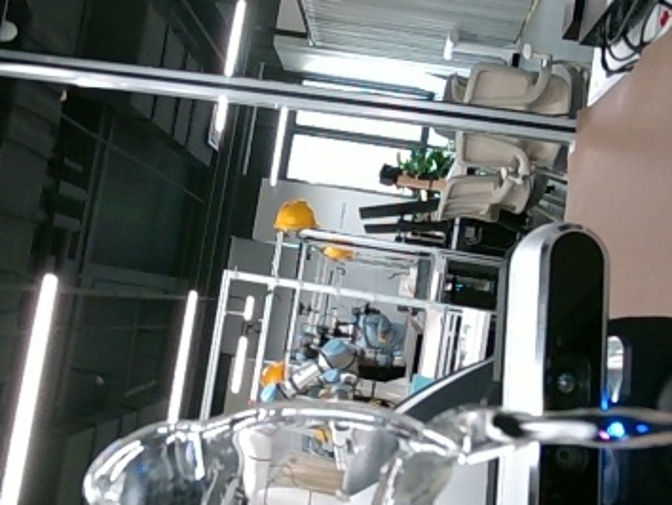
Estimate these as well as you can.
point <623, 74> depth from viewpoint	1.058 m
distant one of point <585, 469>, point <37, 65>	point <37, 65>
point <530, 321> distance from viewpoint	0.193 m
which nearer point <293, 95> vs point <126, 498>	point <126, 498>
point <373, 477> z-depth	0.131 m
